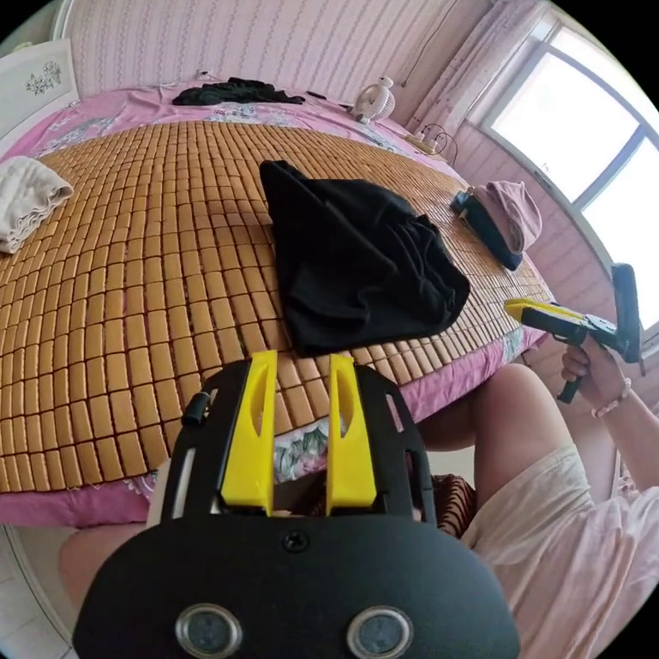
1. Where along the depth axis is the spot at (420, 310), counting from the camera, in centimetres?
37.0 cm
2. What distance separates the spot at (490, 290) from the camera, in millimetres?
585 mm
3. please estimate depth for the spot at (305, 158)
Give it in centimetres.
56.2 cm
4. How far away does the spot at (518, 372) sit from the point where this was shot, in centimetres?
44.8 cm
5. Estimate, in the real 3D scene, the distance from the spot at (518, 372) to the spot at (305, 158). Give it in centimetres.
73.4 cm
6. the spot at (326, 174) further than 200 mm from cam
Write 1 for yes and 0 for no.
1
